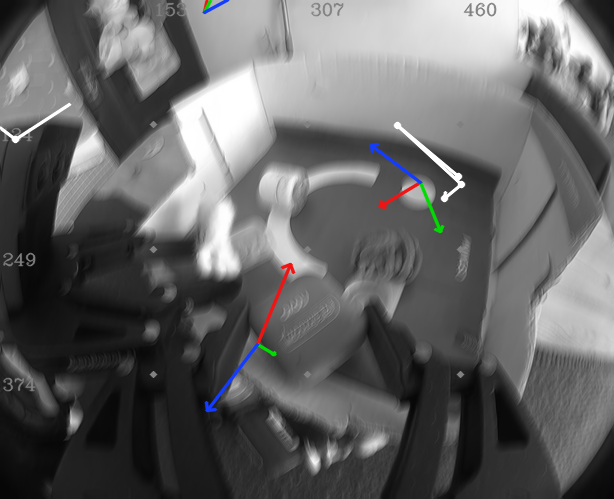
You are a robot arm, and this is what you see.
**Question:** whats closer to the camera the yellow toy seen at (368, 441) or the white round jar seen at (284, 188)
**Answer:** The yellow toy

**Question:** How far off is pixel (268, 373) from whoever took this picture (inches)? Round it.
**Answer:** 4 inches

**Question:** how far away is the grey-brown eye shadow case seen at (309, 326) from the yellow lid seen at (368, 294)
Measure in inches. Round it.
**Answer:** 2 inches

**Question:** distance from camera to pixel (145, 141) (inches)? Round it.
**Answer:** 17 inches

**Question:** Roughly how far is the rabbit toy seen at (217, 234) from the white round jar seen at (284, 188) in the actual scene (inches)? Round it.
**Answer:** 3 inches

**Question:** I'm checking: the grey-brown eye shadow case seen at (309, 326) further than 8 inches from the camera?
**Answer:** No

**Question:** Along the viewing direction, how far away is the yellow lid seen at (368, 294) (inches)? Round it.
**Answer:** 6 inches

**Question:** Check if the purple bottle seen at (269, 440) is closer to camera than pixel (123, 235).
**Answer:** Yes

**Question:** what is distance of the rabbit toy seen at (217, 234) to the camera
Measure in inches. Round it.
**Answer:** 5 inches

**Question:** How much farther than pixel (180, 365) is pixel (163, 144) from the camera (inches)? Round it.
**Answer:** 13 inches

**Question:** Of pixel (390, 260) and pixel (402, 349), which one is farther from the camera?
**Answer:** Pixel (390, 260)

